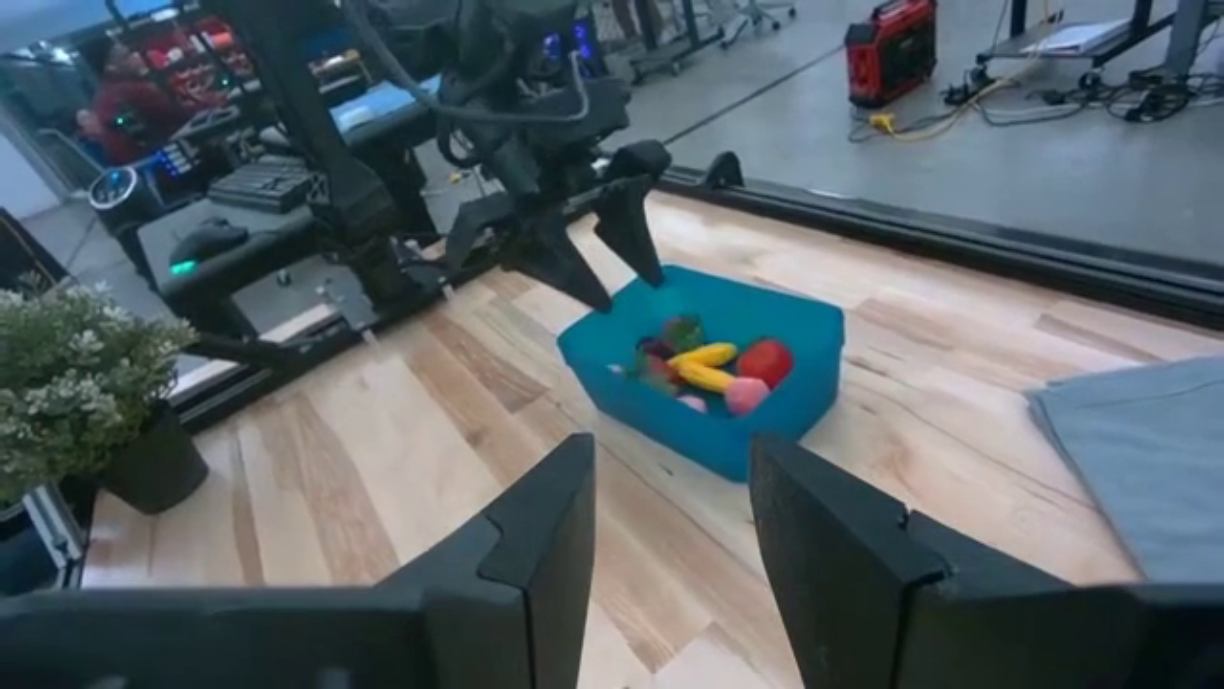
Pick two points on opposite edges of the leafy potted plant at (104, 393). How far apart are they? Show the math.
True span ≈ 16.4 cm
Edges: (104, 295), (104, 485)
Apparent span = 485 − 295 = 190 px
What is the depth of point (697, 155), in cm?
346.4
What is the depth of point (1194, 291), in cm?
40.4
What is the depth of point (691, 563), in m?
0.367
